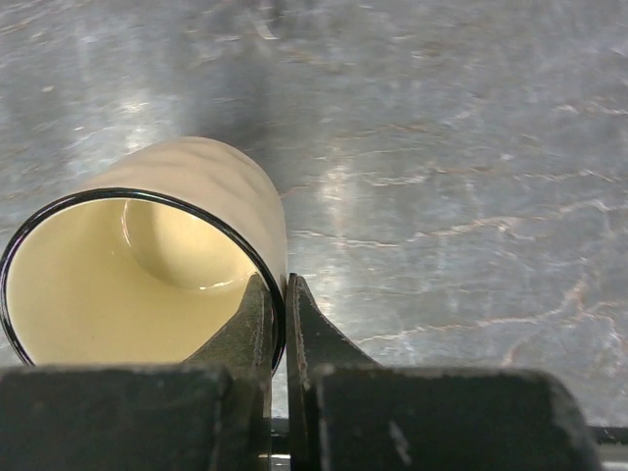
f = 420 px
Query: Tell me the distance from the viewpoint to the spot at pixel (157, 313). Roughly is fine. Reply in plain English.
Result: Roughly 7in.
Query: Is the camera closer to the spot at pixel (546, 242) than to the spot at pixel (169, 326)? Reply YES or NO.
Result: NO.
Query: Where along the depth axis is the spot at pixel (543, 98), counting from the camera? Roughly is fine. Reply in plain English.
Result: It's about 10in away.
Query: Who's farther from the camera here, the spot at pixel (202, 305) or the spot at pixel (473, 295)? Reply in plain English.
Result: The spot at pixel (473, 295), it's more distant.
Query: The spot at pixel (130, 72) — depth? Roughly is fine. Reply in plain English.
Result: Looks like 9in.
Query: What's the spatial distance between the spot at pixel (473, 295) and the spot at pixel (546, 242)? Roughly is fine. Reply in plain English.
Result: About 2in apart.
